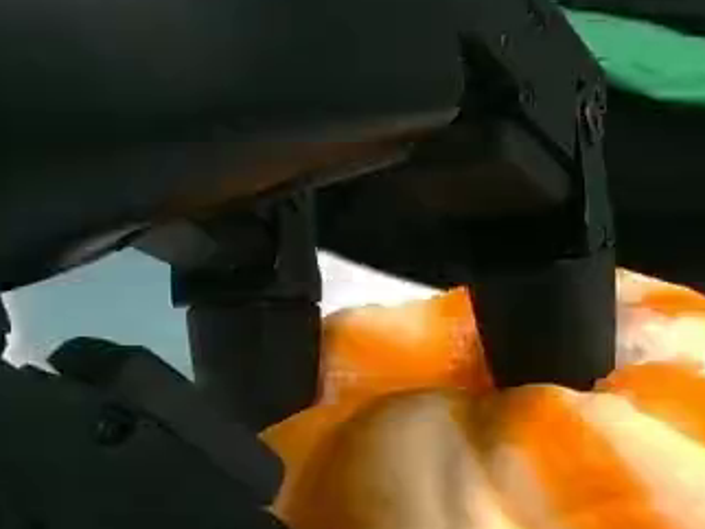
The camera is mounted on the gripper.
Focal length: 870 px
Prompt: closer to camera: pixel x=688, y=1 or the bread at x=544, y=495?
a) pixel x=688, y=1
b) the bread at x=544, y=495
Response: b

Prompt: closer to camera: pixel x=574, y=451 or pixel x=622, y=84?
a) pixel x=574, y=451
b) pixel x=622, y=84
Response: a

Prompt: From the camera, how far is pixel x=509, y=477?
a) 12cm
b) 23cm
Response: a

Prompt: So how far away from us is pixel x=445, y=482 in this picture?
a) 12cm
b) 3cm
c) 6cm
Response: a

